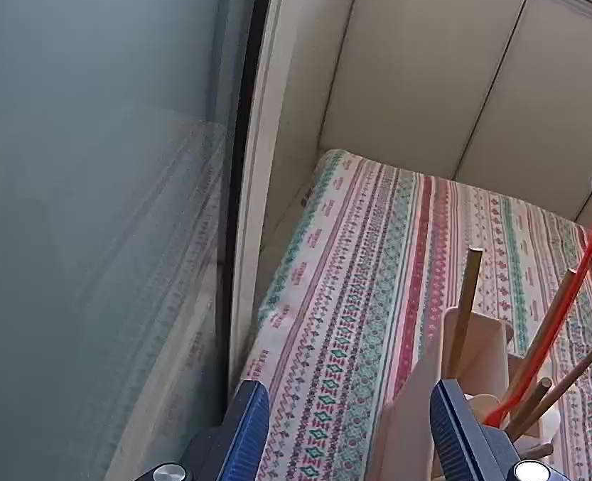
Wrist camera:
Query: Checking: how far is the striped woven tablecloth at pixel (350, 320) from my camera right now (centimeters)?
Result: Approx. 45.8 centimetres
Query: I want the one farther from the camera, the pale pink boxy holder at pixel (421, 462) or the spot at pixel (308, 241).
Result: The spot at pixel (308, 241)
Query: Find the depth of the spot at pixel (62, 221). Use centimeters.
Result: Approx. 12.6 centimetres
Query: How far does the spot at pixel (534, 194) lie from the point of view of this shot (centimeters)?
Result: Approx. 110.8 centimetres
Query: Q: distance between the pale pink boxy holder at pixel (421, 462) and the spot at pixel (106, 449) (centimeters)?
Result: Approx. 17.3 centimetres
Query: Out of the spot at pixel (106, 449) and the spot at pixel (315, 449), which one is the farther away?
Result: The spot at pixel (315, 449)
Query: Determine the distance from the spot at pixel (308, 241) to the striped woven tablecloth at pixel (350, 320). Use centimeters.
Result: Approx. 12.9 centimetres
